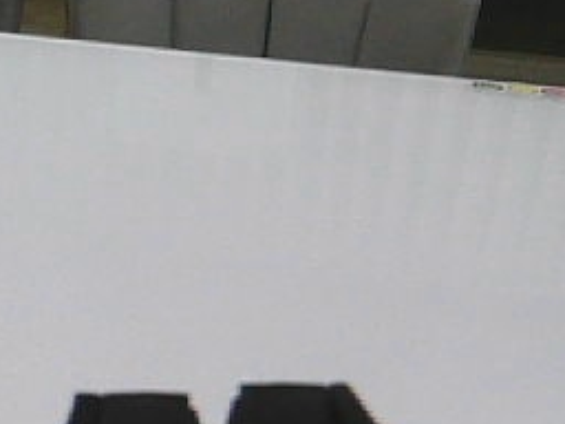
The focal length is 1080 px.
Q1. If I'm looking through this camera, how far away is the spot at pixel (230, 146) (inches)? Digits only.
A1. 28.5

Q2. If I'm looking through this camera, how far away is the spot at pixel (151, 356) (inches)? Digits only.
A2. 19.1

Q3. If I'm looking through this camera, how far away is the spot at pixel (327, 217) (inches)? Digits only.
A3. 25.2

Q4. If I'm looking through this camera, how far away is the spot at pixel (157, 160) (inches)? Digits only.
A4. 27.1

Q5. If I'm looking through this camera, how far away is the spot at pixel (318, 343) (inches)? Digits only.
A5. 20.2

